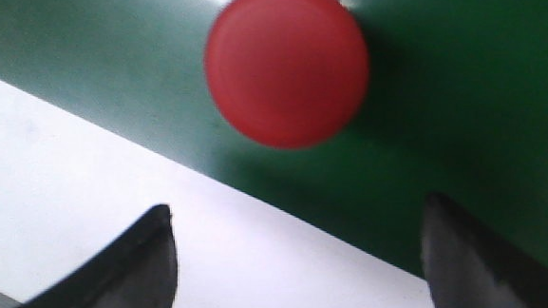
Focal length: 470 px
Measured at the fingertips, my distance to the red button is 2 inches.
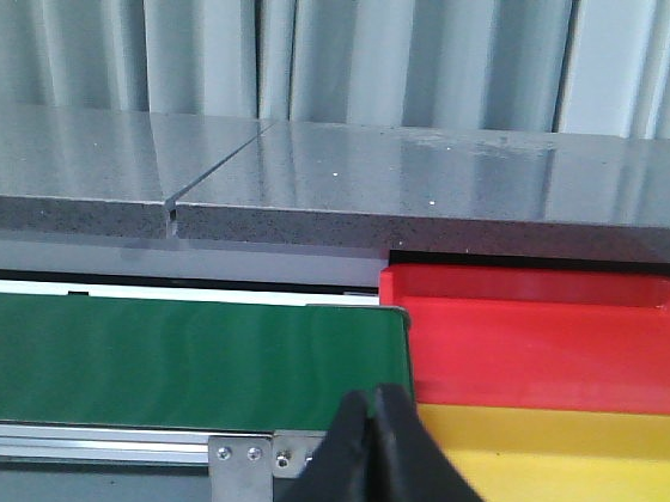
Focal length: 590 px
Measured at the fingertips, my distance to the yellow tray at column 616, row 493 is 12 inches.
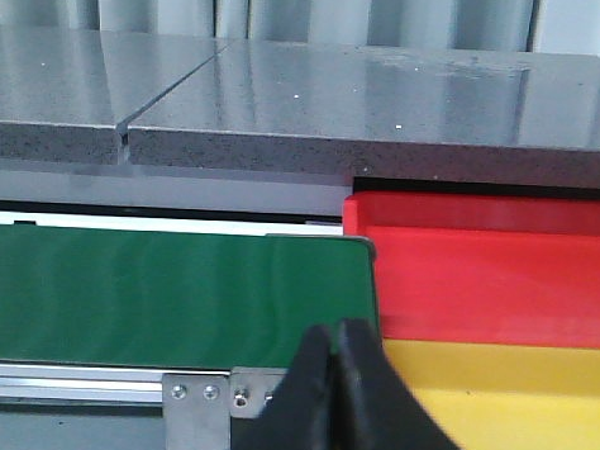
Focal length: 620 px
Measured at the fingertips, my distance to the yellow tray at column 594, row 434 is 12 inches.
